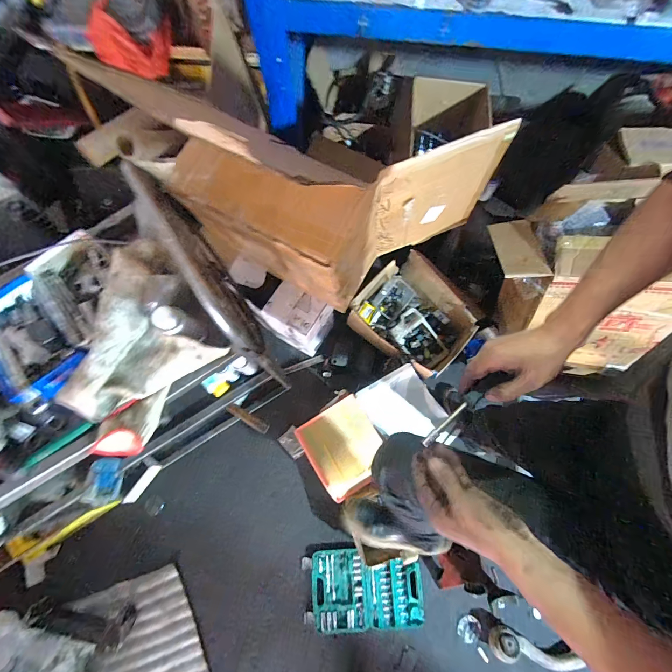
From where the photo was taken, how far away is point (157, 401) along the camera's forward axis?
565mm

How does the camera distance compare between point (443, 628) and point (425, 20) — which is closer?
point (425, 20)

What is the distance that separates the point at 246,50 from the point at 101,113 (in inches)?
27.27

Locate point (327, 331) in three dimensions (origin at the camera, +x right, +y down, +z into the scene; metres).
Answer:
(-0.035, -0.019, 1.323)

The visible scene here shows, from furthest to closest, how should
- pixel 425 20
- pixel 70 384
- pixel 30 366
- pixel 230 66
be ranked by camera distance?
1. pixel 230 66
2. pixel 425 20
3. pixel 30 366
4. pixel 70 384

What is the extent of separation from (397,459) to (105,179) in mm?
1557

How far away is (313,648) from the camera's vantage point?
1135mm

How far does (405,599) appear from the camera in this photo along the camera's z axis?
3.702 feet

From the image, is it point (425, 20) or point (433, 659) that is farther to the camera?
point (433, 659)

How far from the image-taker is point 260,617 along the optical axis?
1168 millimetres

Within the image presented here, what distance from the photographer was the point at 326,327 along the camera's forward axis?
1.322m

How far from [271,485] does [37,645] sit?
87.3 centimetres

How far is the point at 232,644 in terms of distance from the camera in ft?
3.739

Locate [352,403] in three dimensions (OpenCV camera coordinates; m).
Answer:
(0.060, 0.249, 1.156)

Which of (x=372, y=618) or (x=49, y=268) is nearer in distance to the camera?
(x=49, y=268)

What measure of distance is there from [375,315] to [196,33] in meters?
1.140

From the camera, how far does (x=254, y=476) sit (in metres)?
1.284

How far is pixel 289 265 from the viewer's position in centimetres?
83.1

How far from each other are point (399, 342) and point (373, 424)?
36.2 cm

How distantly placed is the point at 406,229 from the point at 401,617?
133.7cm

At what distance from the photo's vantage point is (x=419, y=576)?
1.125m

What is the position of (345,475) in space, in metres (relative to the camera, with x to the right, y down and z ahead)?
(0.032, 0.474, 1.067)

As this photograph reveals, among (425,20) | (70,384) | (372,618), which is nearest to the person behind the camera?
(70,384)
